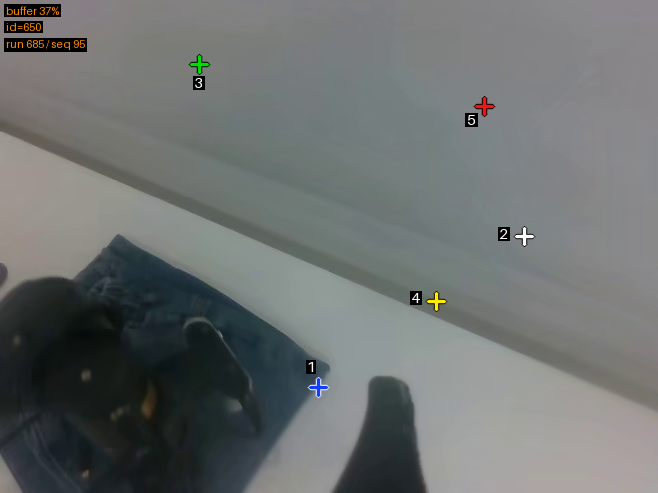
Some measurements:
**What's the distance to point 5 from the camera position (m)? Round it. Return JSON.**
{"answer_m": 0.53}

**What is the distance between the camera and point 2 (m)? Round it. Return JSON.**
{"answer_m": 0.66}

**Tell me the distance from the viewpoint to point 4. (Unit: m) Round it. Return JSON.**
{"answer_m": 0.74}

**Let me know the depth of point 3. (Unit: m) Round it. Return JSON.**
{"answer_m": 0.63}

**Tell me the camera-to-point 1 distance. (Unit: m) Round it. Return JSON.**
{"answer_m": 0.66}

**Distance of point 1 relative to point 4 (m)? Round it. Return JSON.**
{"answer_m": 0.18}

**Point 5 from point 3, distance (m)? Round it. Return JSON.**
{"answer_m": 0.29}

